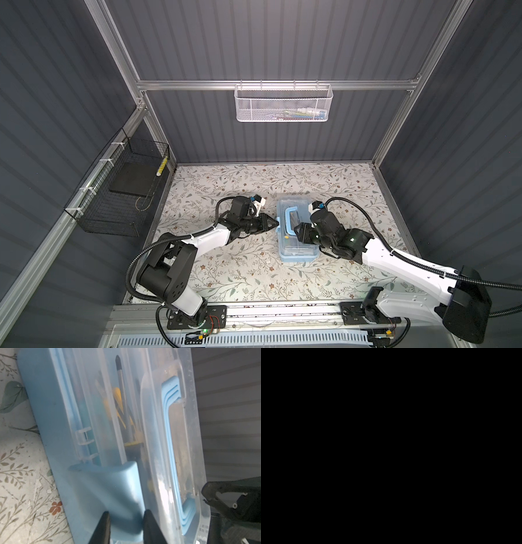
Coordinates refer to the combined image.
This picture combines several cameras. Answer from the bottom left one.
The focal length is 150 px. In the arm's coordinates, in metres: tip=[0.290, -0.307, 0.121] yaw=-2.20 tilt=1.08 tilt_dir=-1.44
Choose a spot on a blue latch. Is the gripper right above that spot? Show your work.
Blue latch: pixel (115, 484)
Where the gripper would land: (125, 520)
Gap right in the picture ≈ -0.012 m
Gap up in the picture ≈ 0.022 m
Picture right, in the arm's axes = (cos(yaw), sin(yaw)) = (cos(-2.20), sin(-2.20)) = (-0.589, -0.808)
Picture up, in the arm's axes = (-sin(yaw), cos(yaw)) = (0.808, -0.589)
Move = gap right · picture right + gap up · picture up = -0.012 · (-0.589, -0.808) + 0.022 · (0.808, -0.589) = (0.025, -0.003) m
Target = tip + move = (0.290, -0.307) + (0.025, -0.003) = (0.315, -0.310) m
Length of the move = √(0.025² + (-0.003)²) = 0.025 m
Lined up (within 0.02 m)? 0.025 ≥ 0.02, so no
